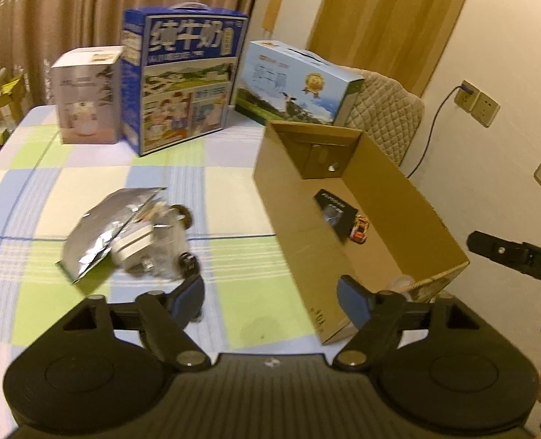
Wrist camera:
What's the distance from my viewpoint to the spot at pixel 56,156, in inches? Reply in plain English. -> 17 inches or so.
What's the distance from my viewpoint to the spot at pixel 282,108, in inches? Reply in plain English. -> 25 inches or so.
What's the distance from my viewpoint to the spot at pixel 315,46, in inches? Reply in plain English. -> 26 inches or so.
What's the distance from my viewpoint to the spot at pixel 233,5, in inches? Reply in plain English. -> 42 inches or so.
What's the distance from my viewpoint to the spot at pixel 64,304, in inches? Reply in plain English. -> 11 inches or so.
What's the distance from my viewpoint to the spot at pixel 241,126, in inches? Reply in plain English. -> 26 inches or so.
